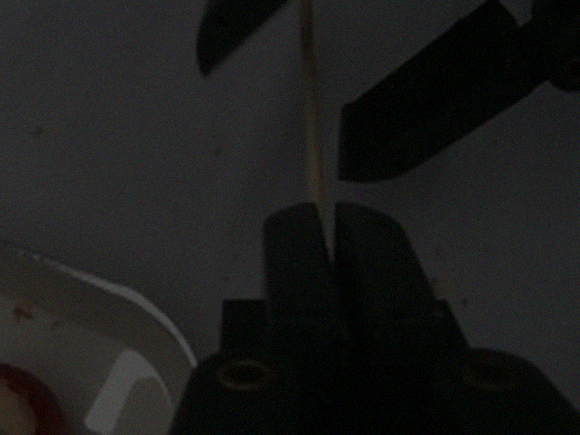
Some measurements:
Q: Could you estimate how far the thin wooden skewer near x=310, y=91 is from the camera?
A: Around 174mm.
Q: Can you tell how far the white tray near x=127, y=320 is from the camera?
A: Around 141mm.
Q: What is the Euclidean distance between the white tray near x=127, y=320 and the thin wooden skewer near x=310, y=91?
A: Around 73mm.
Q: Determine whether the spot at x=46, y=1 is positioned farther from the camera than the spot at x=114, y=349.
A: Yes.
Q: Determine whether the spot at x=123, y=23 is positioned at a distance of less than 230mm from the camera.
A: Yes.
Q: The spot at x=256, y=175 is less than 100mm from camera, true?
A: No.
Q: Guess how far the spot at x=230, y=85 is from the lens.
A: Around 175mm.
